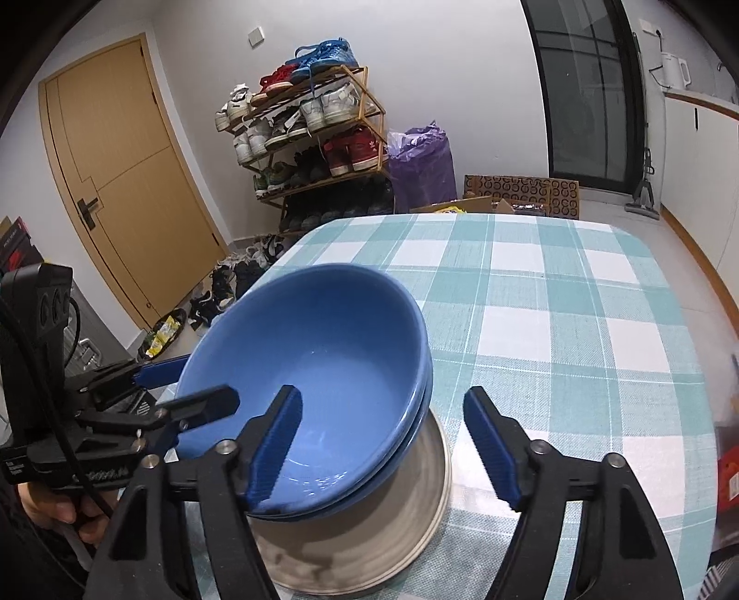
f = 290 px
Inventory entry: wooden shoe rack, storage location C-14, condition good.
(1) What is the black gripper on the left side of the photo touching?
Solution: Blue bowl
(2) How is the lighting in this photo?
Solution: Bright and even indoors
(3) The bowls at (323, 369) — depth? I need it in cm.
Solution: 21.5
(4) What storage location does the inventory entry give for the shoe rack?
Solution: The shoe rack's storage location is C-14.
(5) how far the plate at (407, 530) from pixel (619, 340)
I need it in cm.
Solution: 27.5
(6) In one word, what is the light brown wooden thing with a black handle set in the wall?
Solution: Door
